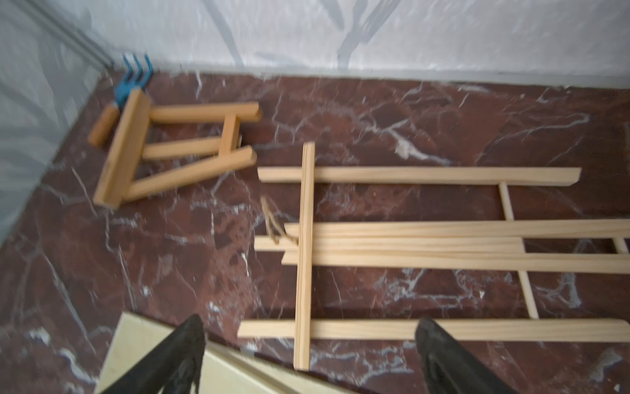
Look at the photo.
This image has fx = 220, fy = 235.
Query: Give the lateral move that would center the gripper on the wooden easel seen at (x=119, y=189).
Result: left: 12 in
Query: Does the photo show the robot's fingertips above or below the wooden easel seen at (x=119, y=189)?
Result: below
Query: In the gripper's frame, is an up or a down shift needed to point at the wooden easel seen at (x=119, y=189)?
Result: down
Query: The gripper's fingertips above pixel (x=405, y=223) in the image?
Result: no
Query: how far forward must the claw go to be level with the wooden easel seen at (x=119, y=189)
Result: around 10 in
